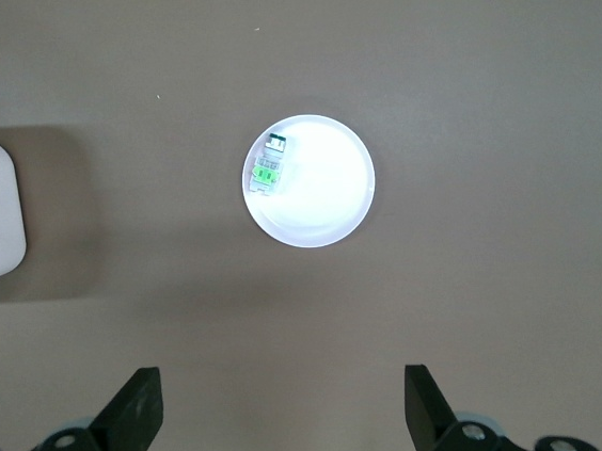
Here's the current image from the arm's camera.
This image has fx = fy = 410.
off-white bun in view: No.
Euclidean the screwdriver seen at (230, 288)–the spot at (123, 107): No screwdriver in this image.
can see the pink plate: Yes.
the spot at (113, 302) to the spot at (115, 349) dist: 75 millimeters.
